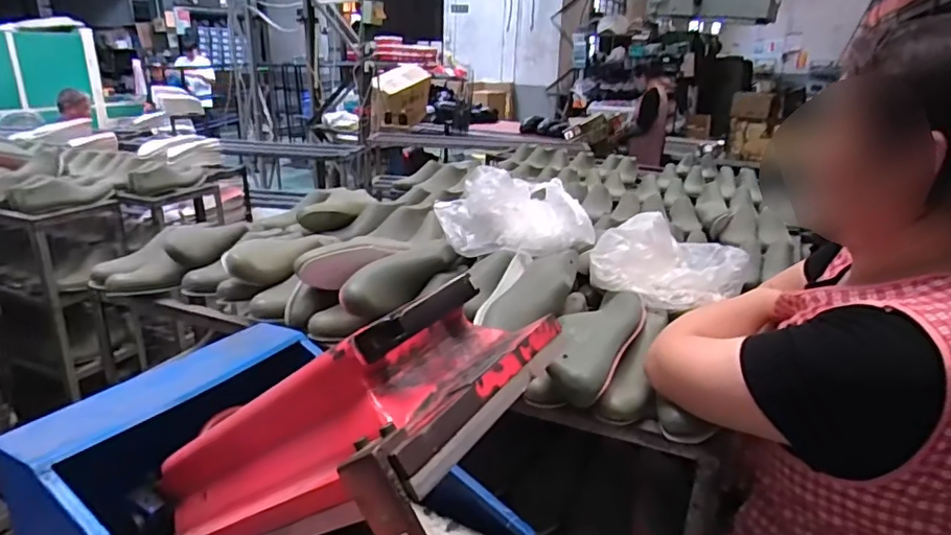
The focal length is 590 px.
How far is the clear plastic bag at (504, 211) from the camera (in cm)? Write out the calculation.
Edges: (433, 211), (584, 209)
Physical size ≈ 26.7 cm
Apparent size = √((584 − 433)² + (211 − 209)²) = 151 px
Distance from the camera = focal length × physical size / apparent size = 590 × 26.7 / 151 = 104.3 cm
